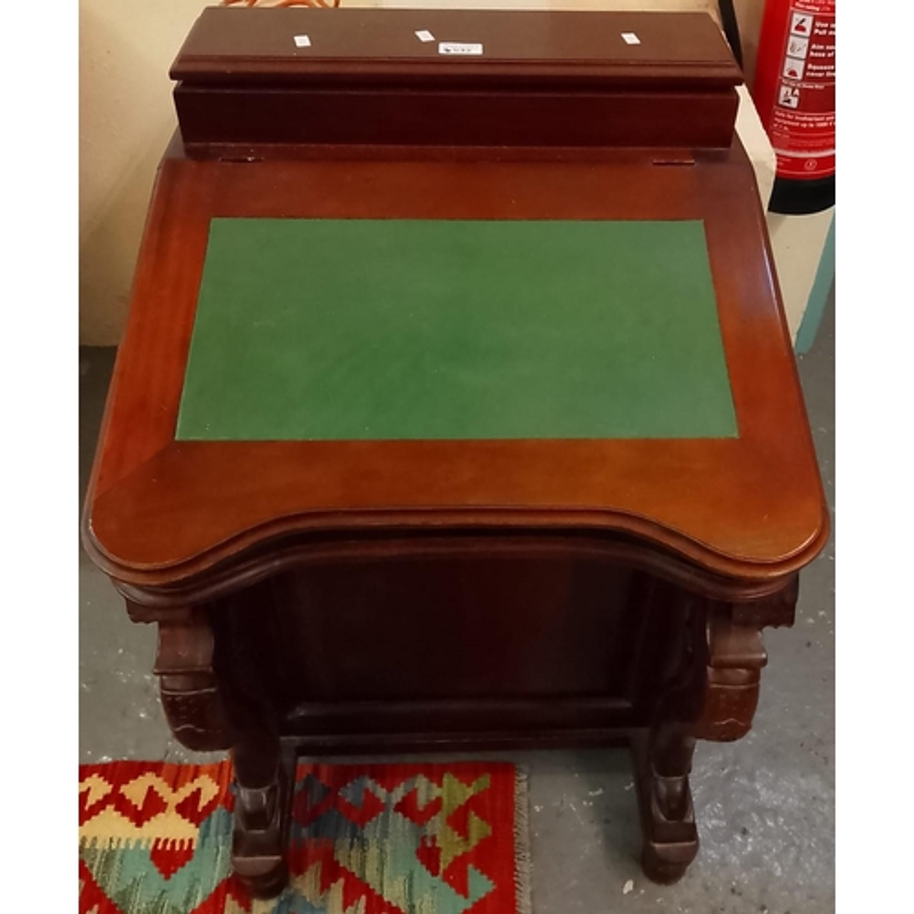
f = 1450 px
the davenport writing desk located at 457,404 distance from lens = 1.17 m
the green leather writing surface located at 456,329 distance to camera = 1.21 m
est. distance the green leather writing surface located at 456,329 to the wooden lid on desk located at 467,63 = 0.27 m
